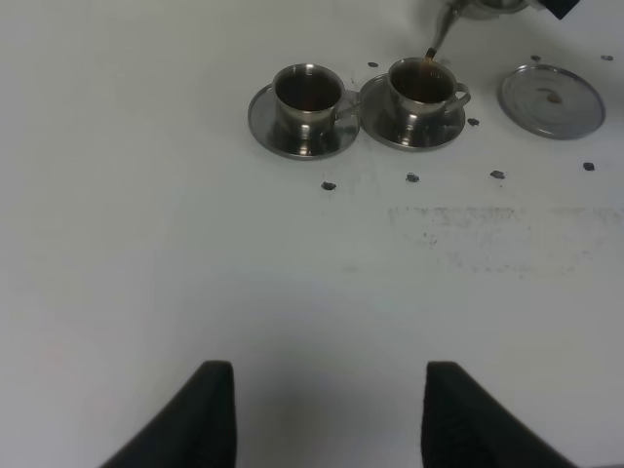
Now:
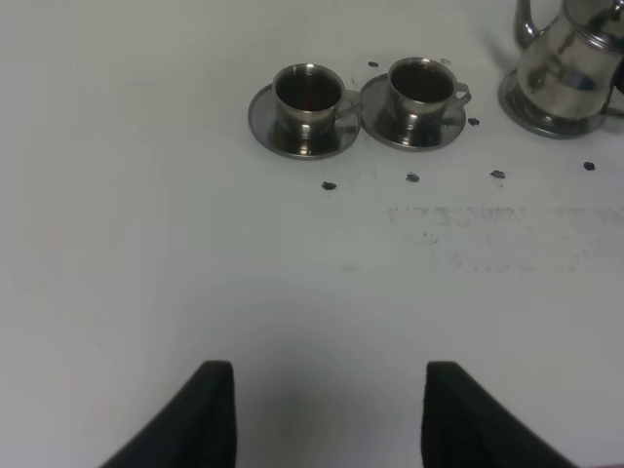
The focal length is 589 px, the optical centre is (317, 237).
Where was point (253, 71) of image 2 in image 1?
[252, 72]
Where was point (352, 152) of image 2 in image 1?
[352, 152]
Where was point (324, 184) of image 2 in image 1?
[323, 185]
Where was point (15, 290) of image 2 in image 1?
[13, 289]
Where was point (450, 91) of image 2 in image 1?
[450, 91]
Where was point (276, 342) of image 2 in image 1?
[275, 342]
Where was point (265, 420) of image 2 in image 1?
[265, 420]
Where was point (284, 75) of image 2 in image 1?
[283, 75]
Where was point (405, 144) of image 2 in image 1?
[404, 145]
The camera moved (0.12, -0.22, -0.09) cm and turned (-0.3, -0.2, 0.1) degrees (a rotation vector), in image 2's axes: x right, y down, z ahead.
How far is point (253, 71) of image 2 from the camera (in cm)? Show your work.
In image 1: (252, 72)
Lens distortion: small
Corrected for the turn = (252, 72) rotated by (0.3, 0.2, -0.1) degrees = (254, 69)
Parallax in y = 69 - 71 = -2 px, too small to triangulate
Depth by eye ≈ 53.0 cm
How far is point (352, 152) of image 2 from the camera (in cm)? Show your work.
In image 1: (352, 152)
Lens distortion: small
Corrected for the turn = (352, 152) rotated by (0.3, 0.2, -0.1) degrees = (354, 149)
Parallax in y = 149 - 152 = -3 px, too small to triangulate
Depth by eye ≈ 48.3 cm
